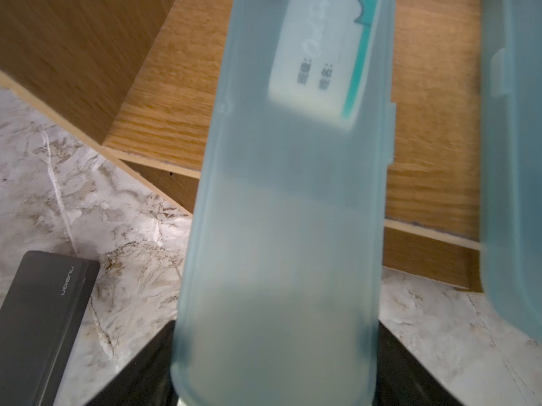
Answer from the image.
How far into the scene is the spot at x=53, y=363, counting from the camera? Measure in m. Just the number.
0.222

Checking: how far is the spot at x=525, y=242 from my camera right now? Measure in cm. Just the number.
8.6

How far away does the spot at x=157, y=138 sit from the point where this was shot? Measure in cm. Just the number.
11.9

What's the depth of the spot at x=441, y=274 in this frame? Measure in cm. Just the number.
23.7

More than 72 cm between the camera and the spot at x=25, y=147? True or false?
false

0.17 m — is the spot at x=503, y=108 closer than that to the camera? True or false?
true

